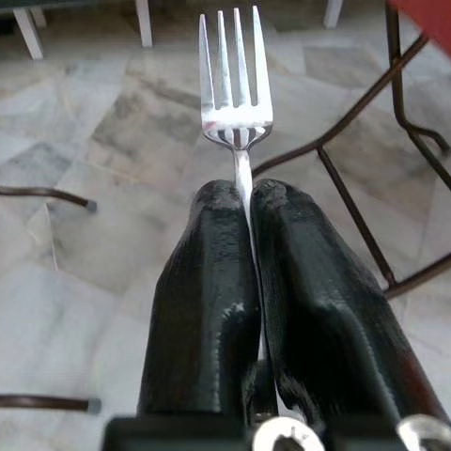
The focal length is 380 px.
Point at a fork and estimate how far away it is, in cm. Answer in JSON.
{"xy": [237, 127], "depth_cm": 11.4}
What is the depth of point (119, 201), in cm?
99.1
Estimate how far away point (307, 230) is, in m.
0.067
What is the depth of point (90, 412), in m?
0.713
